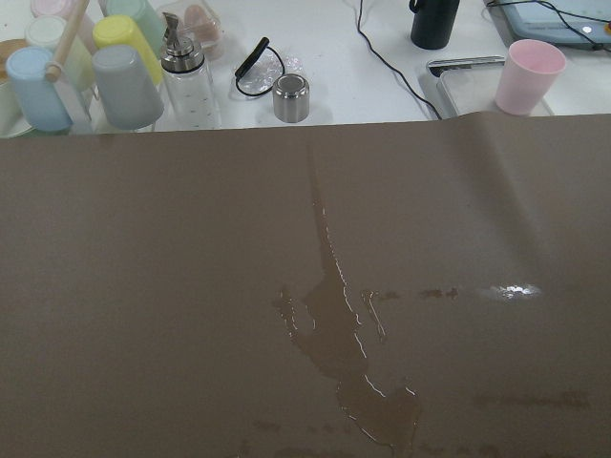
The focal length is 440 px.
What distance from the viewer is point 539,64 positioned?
59.9 centimetres

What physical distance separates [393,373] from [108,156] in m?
0.394

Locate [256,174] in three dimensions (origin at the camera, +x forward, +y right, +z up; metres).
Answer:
(0.501, -0.056, 0.065)

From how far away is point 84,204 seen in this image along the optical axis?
0.477 metres

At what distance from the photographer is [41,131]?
59.5 centimetres

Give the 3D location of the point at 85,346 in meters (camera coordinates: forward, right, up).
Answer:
(0.389, -0.194, -0.101)

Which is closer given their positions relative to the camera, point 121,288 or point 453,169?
point 121,288

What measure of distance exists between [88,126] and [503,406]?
55.8cm

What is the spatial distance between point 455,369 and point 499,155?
0.874 ft

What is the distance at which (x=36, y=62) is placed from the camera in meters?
0.509

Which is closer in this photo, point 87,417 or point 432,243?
point 87,417

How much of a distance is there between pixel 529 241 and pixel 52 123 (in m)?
0.575

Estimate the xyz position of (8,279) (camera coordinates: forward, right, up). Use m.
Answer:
(0.427, -0.287, -0.046)

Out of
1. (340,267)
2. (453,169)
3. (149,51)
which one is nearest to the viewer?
(340,267)

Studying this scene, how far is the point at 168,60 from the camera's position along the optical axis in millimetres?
520

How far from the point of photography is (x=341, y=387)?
370mm

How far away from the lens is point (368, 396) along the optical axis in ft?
1.202

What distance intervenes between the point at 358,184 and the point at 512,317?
0.204 m

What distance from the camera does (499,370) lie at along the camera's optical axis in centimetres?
37.8

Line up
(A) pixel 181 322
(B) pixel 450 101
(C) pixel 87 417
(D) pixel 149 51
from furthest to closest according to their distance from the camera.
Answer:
(B) pixel 450 101
(D) pixel 149 51
(A) pixel 181 322
(C) pixel 87 417

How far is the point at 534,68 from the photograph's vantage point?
0.599 meters

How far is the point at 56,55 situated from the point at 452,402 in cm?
54.7
